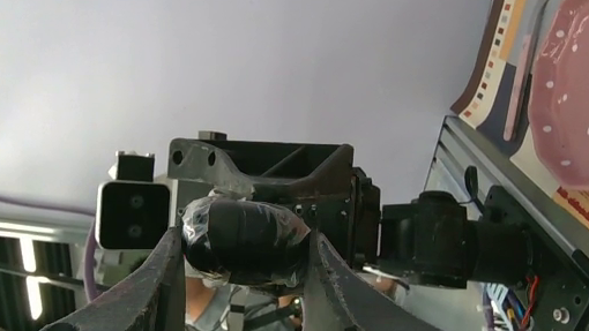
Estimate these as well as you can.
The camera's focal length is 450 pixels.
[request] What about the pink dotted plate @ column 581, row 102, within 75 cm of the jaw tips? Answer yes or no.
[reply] Yes.
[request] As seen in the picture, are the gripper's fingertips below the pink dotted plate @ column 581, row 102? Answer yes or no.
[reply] Yes.
